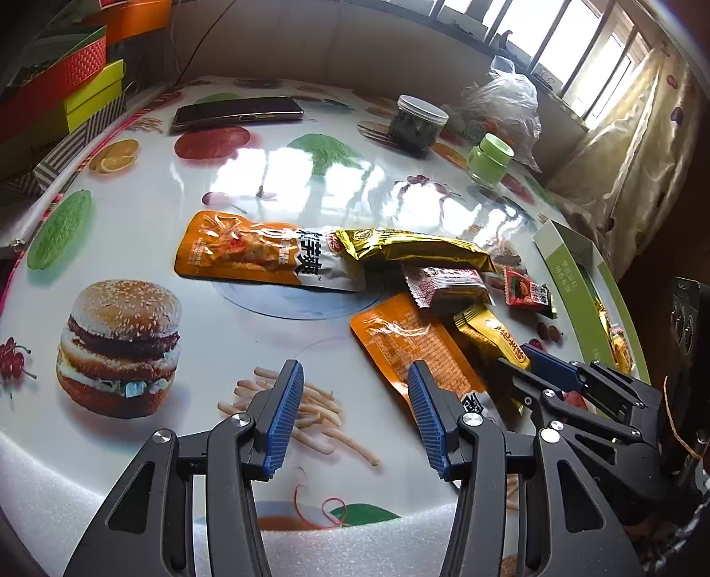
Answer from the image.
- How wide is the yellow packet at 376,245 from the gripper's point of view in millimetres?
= 22
